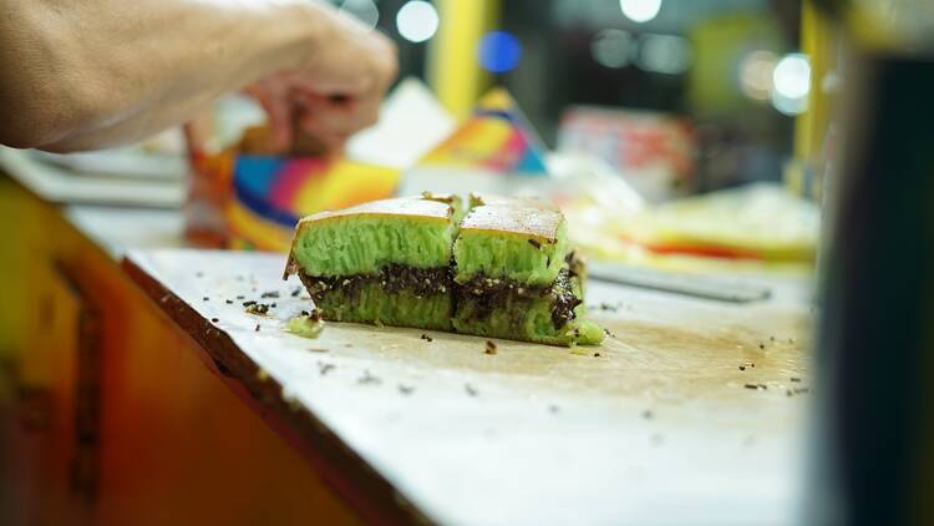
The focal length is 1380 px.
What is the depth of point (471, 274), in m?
0.516
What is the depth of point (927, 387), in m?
0.316
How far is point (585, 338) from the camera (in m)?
0.517
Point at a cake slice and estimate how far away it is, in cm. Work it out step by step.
Pixel: (446, 268)
Opposite edges: (292, 251), (580, 283)
Size in the image = √((580 - 292)² + (283 - 251)²) = 290 px
True size ≈ 11.0 cm
Depth = focal length · true size / size in the image = 1380 · 11.0 / 290 = 52.3 cm
